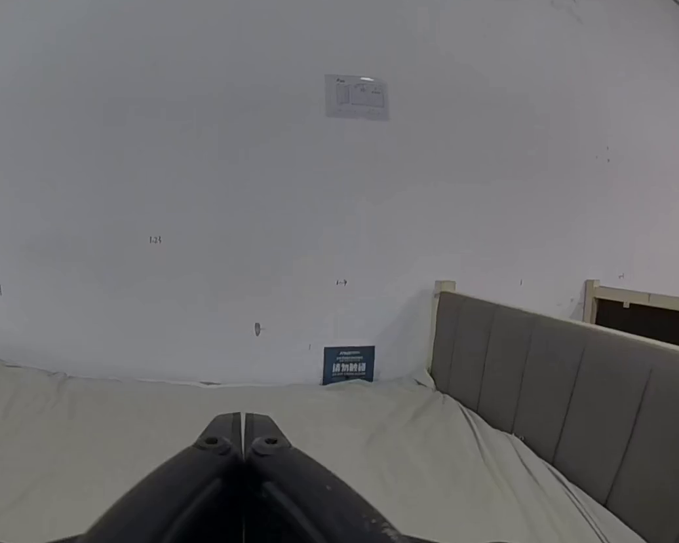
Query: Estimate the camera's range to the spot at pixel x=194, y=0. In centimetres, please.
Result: ~105.1 cm
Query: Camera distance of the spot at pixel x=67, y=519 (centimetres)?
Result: ~38.1 cm
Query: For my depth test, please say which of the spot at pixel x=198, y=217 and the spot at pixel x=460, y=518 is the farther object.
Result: the spot at pixel x=198, y=217
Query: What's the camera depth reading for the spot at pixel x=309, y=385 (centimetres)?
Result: ~117.6 cm
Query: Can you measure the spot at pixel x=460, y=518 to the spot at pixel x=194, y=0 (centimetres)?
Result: ~165.5 cm
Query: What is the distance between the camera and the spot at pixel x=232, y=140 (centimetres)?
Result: ~112.4 cm
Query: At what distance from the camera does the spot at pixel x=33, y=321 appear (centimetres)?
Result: ~98.7 cm
